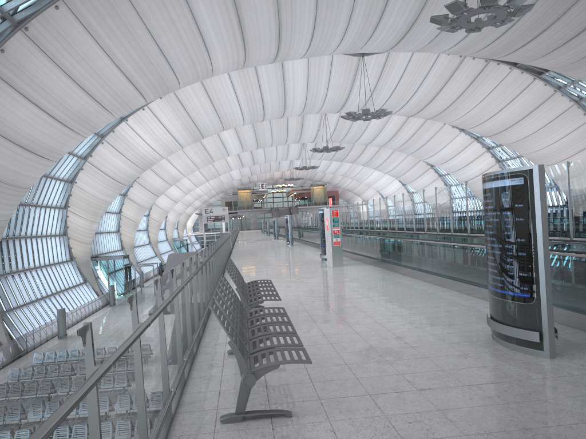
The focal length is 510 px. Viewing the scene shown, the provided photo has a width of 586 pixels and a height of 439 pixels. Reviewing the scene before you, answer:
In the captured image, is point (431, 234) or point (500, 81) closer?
point (431, 234)

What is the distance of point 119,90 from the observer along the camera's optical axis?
26360 mm

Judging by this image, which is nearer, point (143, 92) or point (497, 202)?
point (497, 202)

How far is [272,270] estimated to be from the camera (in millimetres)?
15588

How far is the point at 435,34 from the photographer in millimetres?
29717

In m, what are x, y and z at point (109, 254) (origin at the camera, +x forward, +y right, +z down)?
(56.14, -20.35, 3.89)

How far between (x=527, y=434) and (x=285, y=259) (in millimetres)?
16575

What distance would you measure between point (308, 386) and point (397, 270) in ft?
28.9

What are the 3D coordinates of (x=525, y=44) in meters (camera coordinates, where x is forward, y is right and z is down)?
(30.38, 13.93, -10.50)

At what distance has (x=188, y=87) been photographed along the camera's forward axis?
130ft

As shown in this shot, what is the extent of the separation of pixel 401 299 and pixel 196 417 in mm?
5623

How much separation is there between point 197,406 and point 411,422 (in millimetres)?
1719

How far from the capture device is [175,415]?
3.98 meters

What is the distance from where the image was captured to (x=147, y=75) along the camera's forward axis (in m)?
26.4

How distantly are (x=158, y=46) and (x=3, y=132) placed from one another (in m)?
8.42

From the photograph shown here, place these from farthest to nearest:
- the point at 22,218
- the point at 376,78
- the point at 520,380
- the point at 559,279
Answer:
the point at 376,78
the point at 22,218
the point at 559,279
the point at 520,380

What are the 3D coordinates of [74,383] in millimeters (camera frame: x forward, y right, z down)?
(2094, -903, 677)

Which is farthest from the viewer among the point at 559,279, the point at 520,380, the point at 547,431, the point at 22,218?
the point at 22,218

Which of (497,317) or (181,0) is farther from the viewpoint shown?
(181,0)

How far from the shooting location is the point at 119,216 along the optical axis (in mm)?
60572

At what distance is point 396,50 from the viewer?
3318 centimetres

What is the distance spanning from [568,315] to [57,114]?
2516 centimetres

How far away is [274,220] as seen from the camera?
43254 mm
